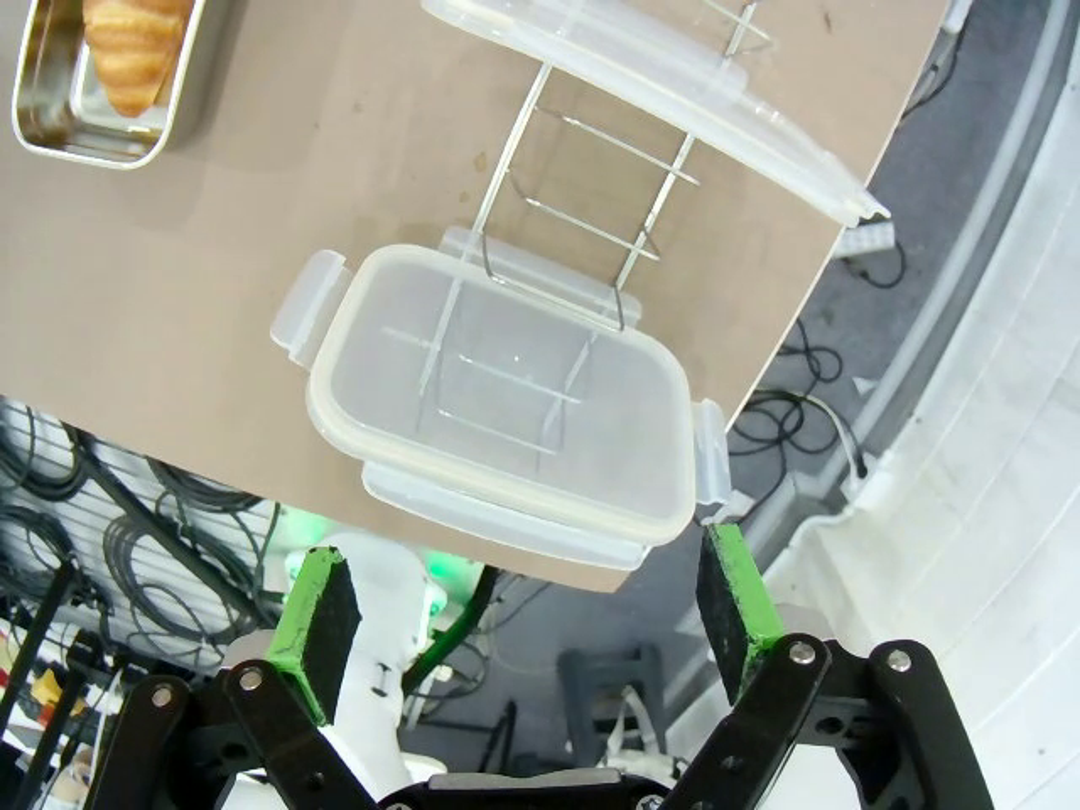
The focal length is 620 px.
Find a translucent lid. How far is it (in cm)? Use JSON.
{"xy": [507, 407], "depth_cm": 27.2}
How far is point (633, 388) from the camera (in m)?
0.31
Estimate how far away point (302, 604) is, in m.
0.11
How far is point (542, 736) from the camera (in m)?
2.17
